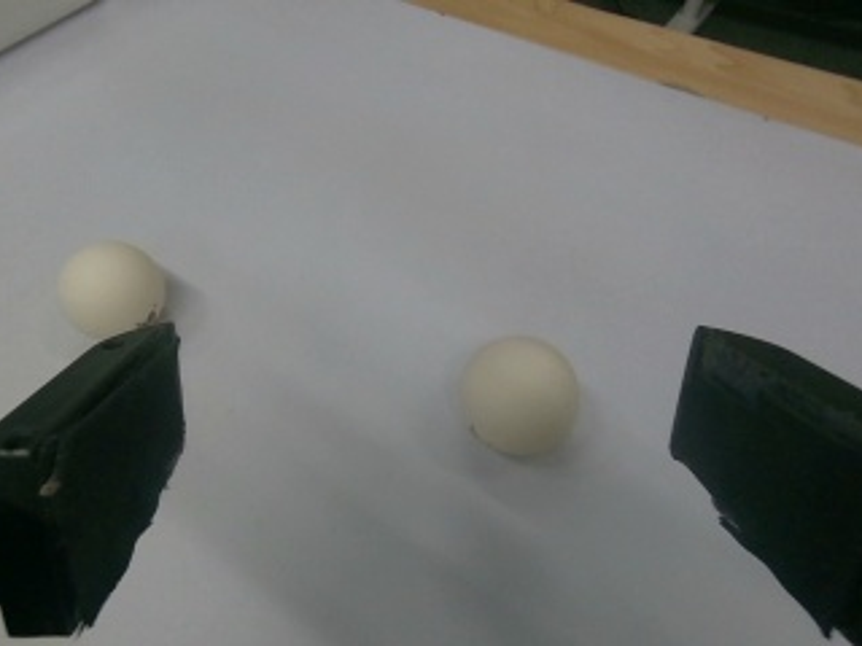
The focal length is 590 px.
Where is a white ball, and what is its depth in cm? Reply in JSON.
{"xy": [114, 281], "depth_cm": 21.6}
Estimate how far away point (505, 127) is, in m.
0.315
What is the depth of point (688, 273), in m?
0.254
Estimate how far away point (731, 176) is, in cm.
28.7
